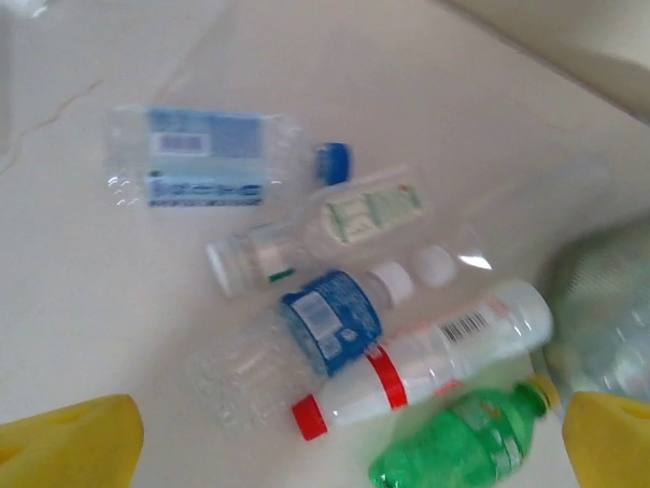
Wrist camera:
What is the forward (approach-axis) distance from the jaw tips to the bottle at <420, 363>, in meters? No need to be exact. About 0.16 meters along the axis.
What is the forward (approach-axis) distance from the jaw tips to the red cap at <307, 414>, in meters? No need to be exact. About 0.14 meters along the axis.
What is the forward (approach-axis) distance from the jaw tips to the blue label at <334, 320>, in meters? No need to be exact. About 0.15 meters along the axis.
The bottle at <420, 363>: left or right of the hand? Right, no doubt.
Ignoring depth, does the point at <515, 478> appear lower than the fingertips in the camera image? Yes.
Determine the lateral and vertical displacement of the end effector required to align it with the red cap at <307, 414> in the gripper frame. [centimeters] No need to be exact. Aligning the claw with the red cap at <307, 414> in gripper coordinates takes 3 centimeters to the left and 15 centimeters down.
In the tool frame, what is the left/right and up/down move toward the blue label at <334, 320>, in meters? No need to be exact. The gripper should go 0.01 meters to the left and 0.08 meters down.
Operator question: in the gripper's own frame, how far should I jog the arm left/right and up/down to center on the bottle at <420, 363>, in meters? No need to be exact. To line the gripper up with the bottle at <420, 363> in its own frame, it should move 0.05 meters to the right and 0.12 meters down.
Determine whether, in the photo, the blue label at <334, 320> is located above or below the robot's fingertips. In the photo, the blue label at <334, 320> is above the robot's fingertips.
